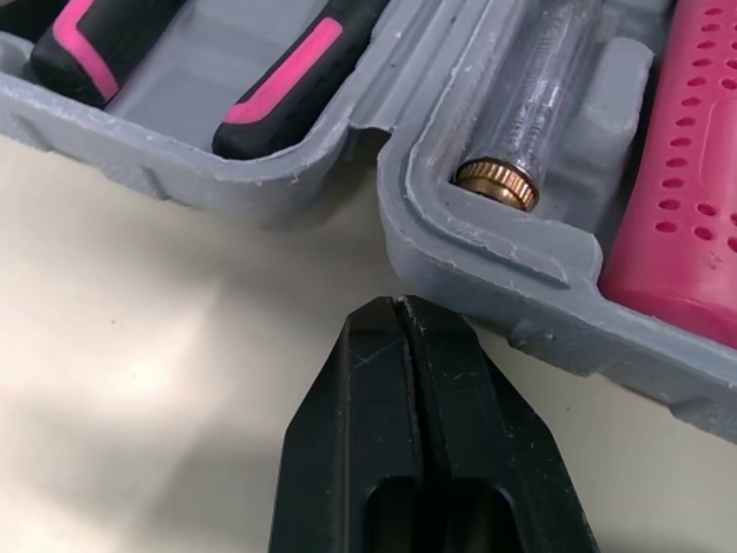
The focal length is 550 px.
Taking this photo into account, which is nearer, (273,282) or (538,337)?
(538,337)

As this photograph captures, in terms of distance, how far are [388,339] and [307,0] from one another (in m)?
0.080

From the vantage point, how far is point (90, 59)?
0.097m

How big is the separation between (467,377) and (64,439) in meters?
0.071

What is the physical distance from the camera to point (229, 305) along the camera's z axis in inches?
4.06

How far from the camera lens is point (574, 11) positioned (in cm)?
10.8

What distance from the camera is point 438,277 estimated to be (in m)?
0.082

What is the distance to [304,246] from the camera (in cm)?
10.9

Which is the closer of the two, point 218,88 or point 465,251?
point 465,251

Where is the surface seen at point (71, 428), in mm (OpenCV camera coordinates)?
(-52, 26, 93)

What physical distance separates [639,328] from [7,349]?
4.14 inches

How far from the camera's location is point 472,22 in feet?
0.329

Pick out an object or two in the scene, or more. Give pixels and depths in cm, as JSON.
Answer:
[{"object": "tool case", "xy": [511, 266], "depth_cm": 7.8}]

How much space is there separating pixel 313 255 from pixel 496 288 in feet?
0.138

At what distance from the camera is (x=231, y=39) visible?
0.110 m

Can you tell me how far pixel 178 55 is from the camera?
0.110 metres

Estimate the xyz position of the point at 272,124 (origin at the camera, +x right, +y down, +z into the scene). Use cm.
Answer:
(-1.7, -2.6, 9.3)
